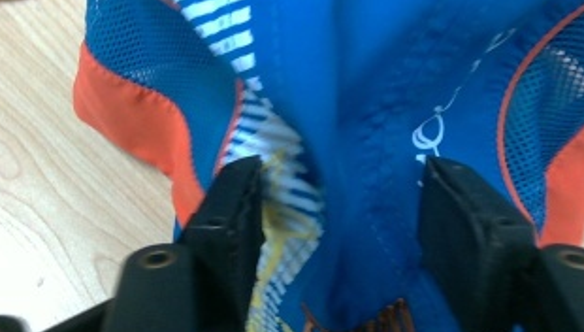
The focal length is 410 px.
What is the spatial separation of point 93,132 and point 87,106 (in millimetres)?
32

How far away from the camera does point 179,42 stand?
12.6 centimetres

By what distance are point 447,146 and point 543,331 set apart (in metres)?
0.045

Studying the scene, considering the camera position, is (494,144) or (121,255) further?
(121,255)

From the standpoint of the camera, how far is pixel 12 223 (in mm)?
184

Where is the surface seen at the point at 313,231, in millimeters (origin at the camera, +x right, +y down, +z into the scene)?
(5, 16, 101)

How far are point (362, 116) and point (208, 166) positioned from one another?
0.049 metres

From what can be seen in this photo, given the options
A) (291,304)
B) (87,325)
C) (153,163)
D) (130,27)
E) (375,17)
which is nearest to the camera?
(87,325)

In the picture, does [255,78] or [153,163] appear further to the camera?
[153,163]

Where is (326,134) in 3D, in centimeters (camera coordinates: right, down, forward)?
(0.7, -0.7, 8.6)

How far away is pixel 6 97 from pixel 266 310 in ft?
0.556

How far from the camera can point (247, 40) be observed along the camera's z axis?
8.4 cm

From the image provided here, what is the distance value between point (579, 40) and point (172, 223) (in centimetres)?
15.8

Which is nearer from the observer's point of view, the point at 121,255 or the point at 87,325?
the point at 87,325

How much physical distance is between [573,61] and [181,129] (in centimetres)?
12.5

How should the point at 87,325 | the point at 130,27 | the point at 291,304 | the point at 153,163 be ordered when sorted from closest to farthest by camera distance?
the point at 87,325
the point at 291,304
the point at 130,27
the point at 153,163

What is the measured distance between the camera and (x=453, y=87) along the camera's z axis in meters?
0.102

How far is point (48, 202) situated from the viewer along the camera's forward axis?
0.604 feet

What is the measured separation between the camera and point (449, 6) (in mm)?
84

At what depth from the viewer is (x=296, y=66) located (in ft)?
0.270

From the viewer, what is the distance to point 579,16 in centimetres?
10.2

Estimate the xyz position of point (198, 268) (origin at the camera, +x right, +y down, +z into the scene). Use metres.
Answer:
(-0.016, 0.017, 0.070)

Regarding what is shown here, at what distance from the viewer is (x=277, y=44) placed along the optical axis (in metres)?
0.082
